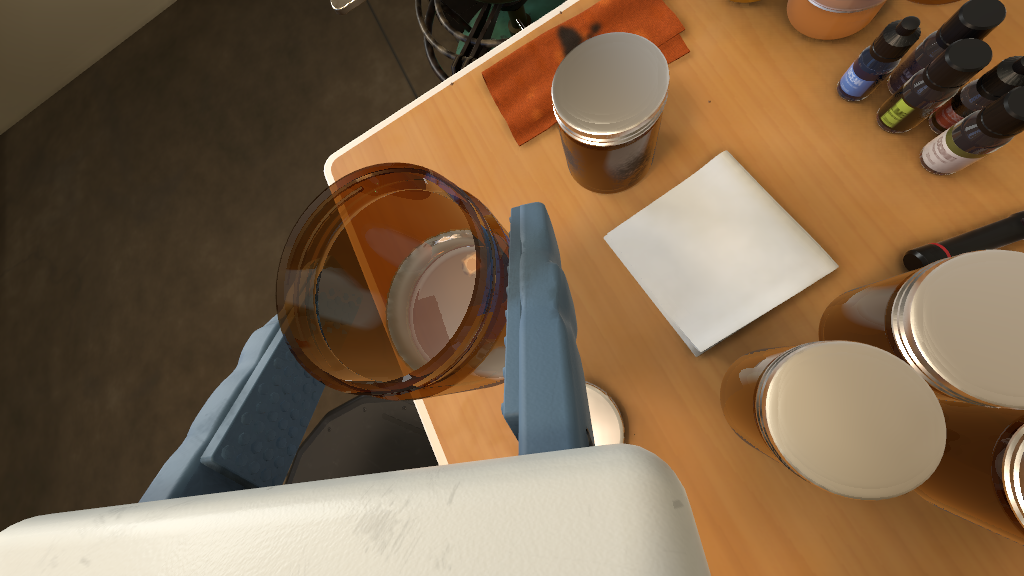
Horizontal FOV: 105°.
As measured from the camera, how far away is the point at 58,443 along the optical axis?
4.328 ft

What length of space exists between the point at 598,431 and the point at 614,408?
19 mm

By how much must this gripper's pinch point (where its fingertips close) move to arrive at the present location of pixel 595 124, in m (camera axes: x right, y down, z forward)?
(0.047, -0.077, 0.096)

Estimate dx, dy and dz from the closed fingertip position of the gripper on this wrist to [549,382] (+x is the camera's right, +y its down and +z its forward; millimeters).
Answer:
(5, 36, -62)

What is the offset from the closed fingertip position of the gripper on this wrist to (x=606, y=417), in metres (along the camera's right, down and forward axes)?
(0.063, 0.107, 0.137)

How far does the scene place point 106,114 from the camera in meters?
1.578

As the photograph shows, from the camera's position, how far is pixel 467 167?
0.349 metres

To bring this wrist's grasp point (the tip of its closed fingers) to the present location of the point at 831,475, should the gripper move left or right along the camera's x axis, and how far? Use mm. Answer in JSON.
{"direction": "right", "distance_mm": 138}

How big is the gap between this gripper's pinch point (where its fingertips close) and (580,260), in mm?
181

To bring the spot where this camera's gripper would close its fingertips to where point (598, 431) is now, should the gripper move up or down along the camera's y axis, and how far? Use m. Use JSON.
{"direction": "down", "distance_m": 0.117}

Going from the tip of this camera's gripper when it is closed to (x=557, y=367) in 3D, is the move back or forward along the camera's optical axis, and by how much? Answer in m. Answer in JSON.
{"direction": "back", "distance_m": 0.060}

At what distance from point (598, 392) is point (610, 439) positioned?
32 millimetres

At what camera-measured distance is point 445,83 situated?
373mm

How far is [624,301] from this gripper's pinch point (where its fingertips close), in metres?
0.182

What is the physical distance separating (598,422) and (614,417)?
11 mm

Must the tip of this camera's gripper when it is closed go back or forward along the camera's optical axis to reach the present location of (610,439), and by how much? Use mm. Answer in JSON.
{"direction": "forward", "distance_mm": 134}

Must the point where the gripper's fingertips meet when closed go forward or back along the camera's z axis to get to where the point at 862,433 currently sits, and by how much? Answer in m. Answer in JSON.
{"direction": "forward", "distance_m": 0.038}

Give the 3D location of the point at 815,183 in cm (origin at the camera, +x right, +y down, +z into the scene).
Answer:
(21.4, -7.4, 27.9)

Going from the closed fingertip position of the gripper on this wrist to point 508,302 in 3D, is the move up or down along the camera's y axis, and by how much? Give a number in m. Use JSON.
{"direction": "down", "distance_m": 0.022}

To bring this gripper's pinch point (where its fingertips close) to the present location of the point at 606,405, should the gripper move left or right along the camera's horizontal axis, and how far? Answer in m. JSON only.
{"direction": "right", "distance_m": 0.063}
